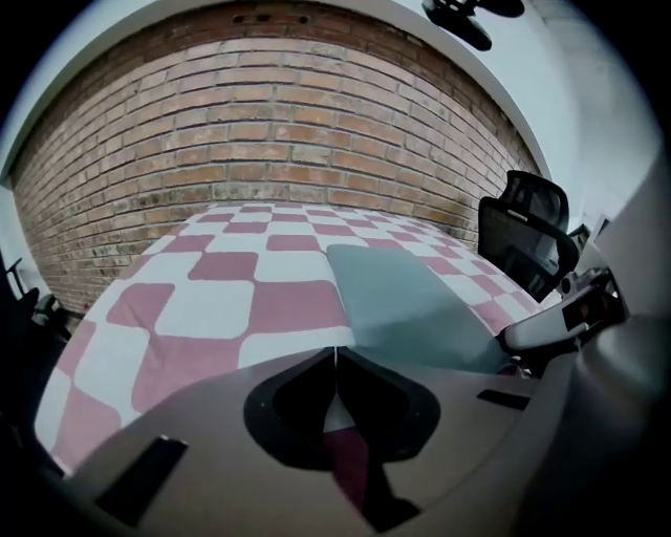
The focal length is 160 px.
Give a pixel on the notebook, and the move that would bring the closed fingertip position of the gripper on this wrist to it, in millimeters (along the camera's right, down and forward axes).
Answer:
(409,304), offset (69, -17, 42)

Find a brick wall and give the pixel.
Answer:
[261,127]

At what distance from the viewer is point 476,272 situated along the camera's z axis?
274mm

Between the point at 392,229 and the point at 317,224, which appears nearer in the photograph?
the point at 317,224

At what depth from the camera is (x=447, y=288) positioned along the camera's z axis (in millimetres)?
195

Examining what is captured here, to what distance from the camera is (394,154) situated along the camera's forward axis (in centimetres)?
44.4

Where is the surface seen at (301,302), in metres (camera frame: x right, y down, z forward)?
(-0.031, 0.031, 0.146)

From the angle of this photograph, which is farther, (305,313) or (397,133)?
(397,133)

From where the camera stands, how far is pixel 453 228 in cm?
68.0

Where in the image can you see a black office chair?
[524,231]

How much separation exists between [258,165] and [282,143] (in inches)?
3.67

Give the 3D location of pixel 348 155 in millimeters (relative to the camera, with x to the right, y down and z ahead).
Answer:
(44, -350, 424)

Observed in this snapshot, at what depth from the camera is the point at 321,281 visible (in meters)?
0.18

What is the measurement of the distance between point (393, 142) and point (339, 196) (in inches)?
10.37

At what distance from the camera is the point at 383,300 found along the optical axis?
15.3cm

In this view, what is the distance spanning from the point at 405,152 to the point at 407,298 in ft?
1.79

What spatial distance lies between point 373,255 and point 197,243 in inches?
10.89

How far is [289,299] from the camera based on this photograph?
0.480 ft

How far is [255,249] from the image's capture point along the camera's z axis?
215 mm
